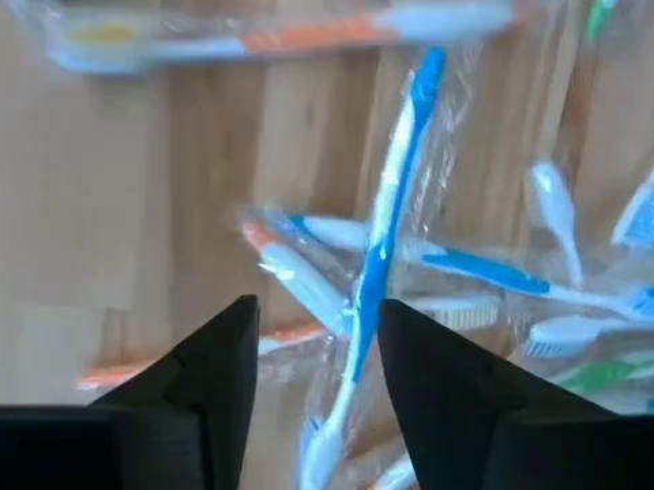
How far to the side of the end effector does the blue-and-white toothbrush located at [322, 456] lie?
Right by 0.6 centimeters
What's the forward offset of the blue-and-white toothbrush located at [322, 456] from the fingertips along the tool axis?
3.7 centimeters
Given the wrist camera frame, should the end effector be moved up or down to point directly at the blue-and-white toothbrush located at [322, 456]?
Down
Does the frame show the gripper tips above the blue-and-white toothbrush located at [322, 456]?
Yes
